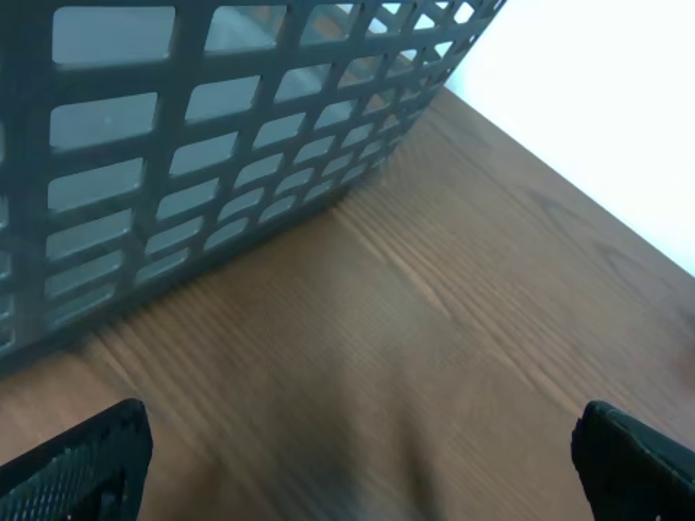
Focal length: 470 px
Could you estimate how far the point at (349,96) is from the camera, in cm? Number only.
20.4
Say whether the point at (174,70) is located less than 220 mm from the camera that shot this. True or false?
True
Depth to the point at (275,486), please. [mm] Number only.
213
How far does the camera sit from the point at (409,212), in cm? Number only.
39.2
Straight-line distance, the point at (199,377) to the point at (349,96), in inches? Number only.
5.9
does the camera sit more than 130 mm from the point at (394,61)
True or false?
True
